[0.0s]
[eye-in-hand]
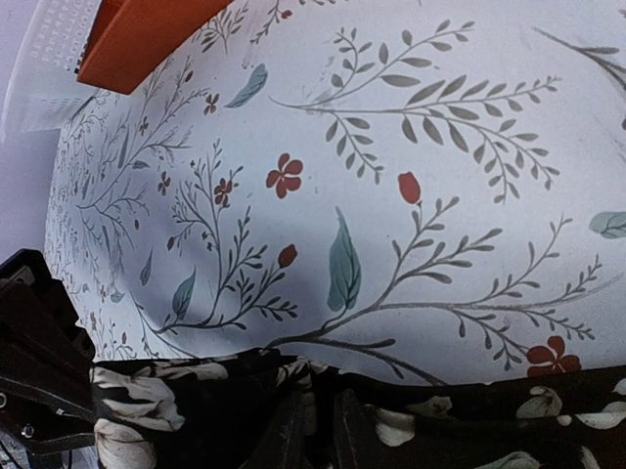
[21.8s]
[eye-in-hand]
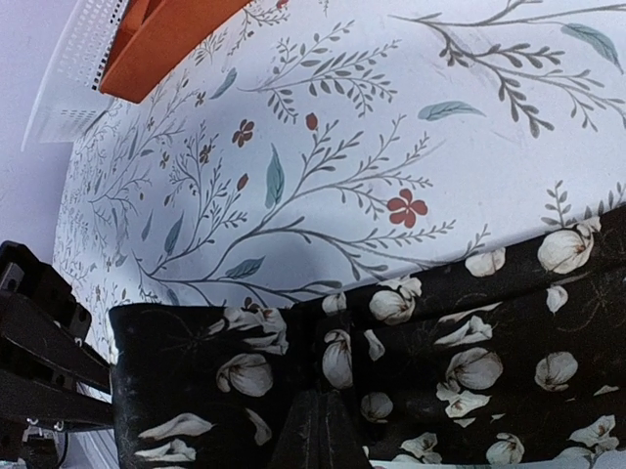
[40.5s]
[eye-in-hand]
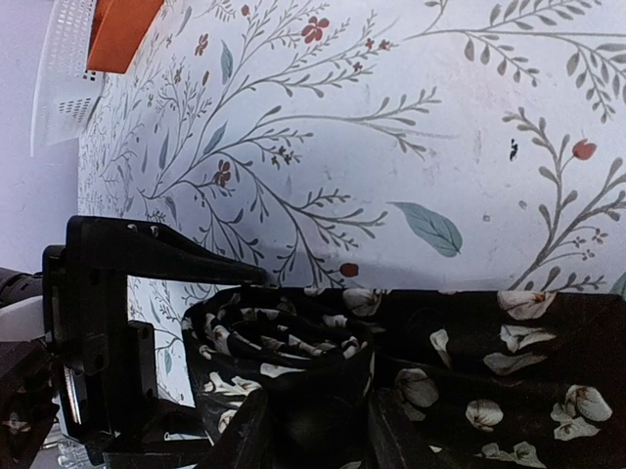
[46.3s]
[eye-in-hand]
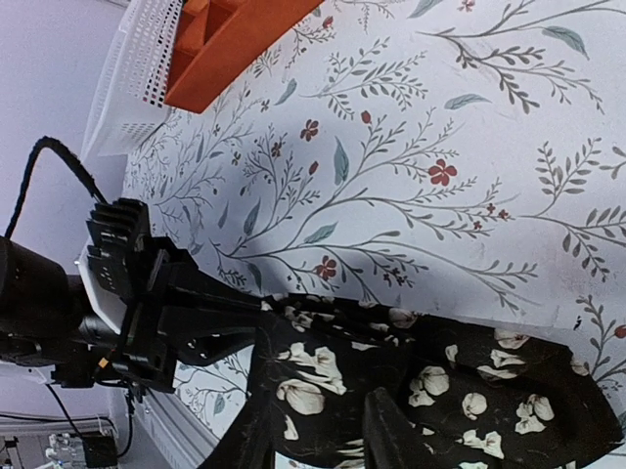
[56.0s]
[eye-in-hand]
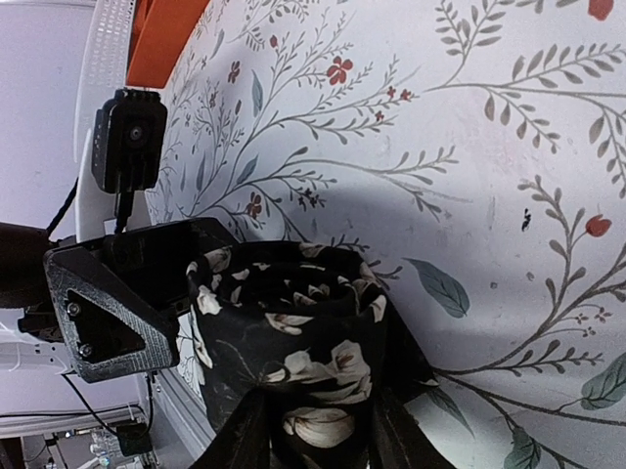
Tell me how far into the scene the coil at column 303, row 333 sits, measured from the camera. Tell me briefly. 7.5 cm, roughly.
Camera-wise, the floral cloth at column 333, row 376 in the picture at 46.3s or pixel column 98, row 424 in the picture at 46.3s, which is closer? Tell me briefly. The floral cloth at column 333, row 376 in the picture at 46.3s.
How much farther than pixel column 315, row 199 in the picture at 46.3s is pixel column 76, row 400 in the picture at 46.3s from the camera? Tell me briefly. About 36.3 cm.
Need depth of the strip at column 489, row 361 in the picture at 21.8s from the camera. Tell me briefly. It's about 7.8 cm away.
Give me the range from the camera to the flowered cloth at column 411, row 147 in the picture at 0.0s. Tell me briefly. Approximately 9.2 cm.
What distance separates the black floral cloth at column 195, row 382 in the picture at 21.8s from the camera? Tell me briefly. Around 8.3 cm.
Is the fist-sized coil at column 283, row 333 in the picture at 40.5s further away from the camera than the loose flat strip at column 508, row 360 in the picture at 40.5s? Yep.
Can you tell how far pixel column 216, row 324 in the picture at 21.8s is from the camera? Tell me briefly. Its depth is about 9.5 cm.
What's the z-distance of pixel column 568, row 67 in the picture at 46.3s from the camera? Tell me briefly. Roughly 10.9 cm.
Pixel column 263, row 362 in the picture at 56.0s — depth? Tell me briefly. Maybe 7.8 cm.
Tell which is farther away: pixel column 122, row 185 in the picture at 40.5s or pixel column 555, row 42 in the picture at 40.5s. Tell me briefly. Probably pixel column 122, row 185 in the picture at 40.5s.
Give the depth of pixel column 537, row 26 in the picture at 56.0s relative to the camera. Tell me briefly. About 6.7 cm from the camera.
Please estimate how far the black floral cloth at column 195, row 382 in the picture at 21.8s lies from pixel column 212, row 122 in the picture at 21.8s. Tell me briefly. Roughly 16.2 cm.
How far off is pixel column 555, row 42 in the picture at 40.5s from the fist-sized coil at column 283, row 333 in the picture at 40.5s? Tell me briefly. Roughly 12.1 cm in a straight line.
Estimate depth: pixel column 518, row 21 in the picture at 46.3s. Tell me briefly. It's about 12.5 cm away.
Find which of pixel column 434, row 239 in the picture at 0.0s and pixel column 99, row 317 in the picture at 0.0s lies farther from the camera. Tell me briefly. It would be pixel column 99, row 317 in the picture at 0.0s.
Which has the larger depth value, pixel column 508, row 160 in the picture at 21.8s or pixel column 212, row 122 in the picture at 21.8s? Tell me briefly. Looks like pixel column 212, row 122 in the picture at 21.8s.
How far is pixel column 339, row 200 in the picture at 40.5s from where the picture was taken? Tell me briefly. I'd estimate 12.1 cm.
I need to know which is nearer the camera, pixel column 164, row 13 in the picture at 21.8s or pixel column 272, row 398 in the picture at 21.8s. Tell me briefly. The closer one is pixel column 272, row 398 in the picture at 21.8s.
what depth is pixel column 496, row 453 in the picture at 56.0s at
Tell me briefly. Somewhere near 8.0 cm.
